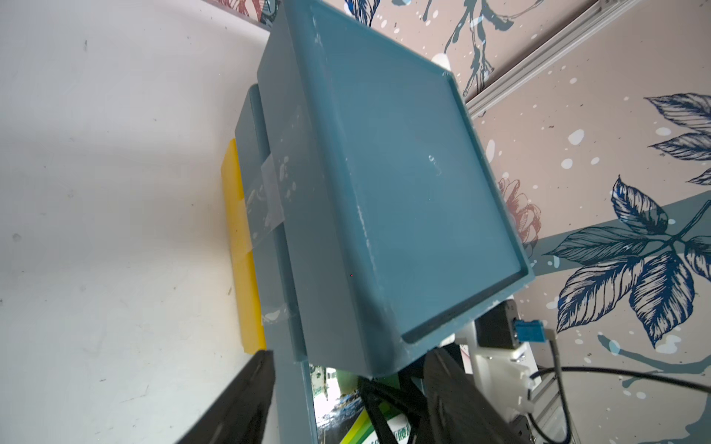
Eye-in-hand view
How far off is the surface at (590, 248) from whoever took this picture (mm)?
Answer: about 591 mm
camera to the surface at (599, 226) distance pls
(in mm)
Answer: about 578 mm
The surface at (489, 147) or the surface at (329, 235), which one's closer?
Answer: the surface at (329, 235)
